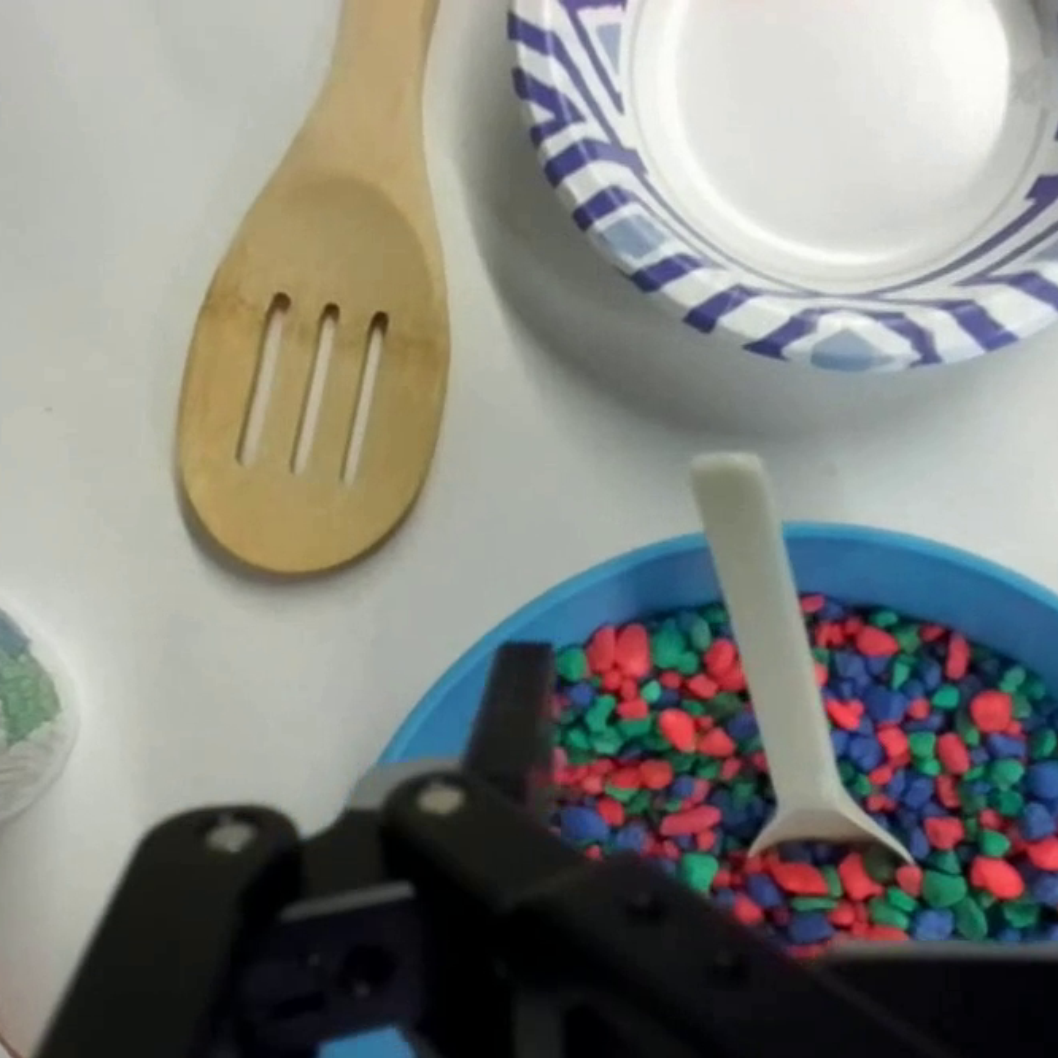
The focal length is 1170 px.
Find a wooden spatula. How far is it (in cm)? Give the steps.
Pixel: (315, 362)
Edges: (218, 268), (446, 299)
Size in the image = √((446 - 218)² + (299 - 268)²) = 230 px
Physical size ≈ 5.4 cm
Depth = focal length · physical size / size in the image = 1170 · 5.4 / 230 = 27.5 cm
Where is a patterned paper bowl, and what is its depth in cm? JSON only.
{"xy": [866, 177], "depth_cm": 27.3}
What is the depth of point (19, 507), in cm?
27.7
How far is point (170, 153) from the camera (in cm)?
27.9
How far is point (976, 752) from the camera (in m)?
0.227
